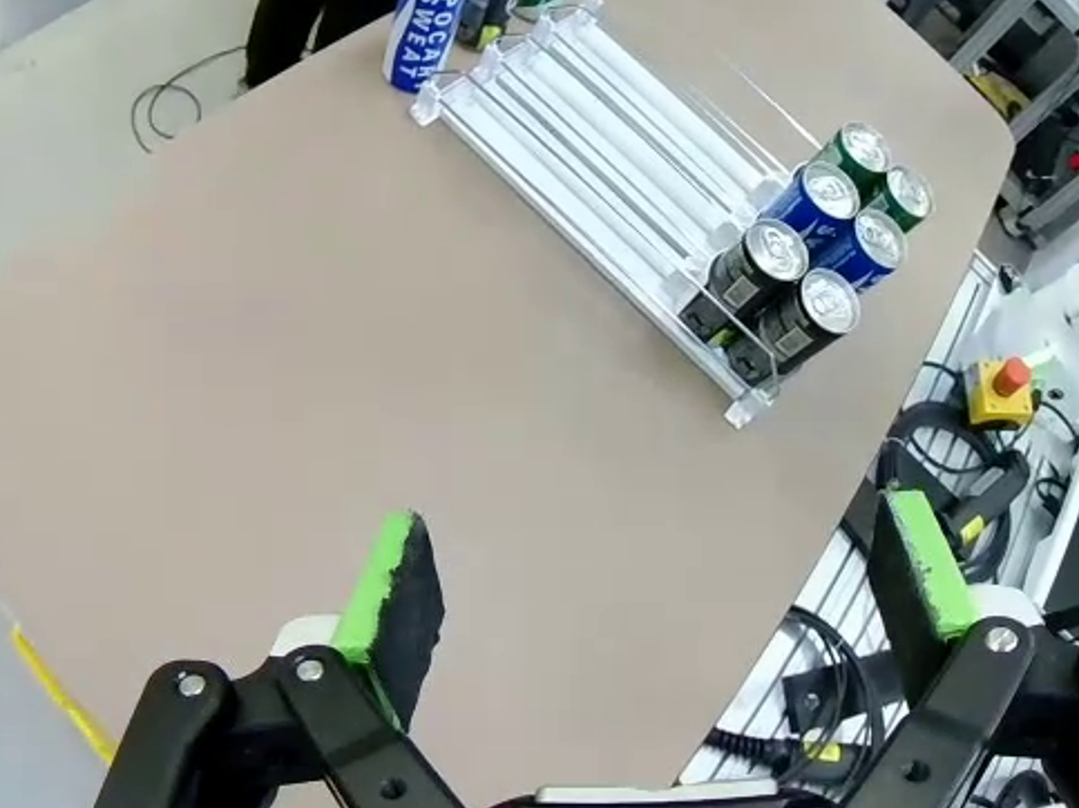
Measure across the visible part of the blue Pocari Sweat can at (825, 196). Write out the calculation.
Actual size ≈ 5.8 cm
Endpoints: (797, 230), (845, 174)
Size in the image = √((845 - 797)² + (230 - 174)²) = 74 px
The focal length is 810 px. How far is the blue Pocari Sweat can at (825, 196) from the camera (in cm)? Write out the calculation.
Distance from the camera = focal length × actual size / size in the image = 810 × 5.8 / 74 = 63.5 cm
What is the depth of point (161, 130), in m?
1.54
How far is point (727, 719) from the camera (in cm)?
67.0
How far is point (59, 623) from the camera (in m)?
0.39
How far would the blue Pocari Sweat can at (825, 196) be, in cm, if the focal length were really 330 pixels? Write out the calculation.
Distance from the camera = focal length × actual size / size in the image = 330 × 5.8 / 74 = 25.9 cm
